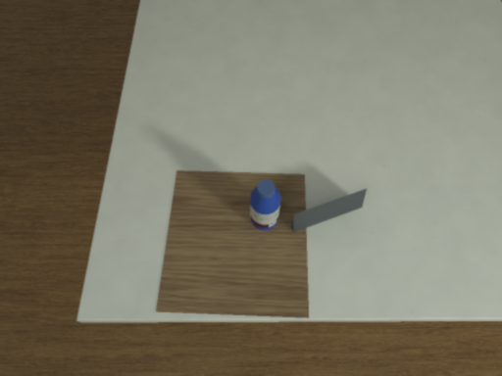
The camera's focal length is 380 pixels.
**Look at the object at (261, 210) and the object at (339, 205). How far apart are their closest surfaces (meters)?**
0.028 m

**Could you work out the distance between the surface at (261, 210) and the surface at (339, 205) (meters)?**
0.168 m

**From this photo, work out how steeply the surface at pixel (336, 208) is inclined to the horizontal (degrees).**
78 degrees

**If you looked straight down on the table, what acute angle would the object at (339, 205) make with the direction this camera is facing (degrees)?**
70 degrees

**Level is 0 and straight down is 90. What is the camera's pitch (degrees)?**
63 degrees

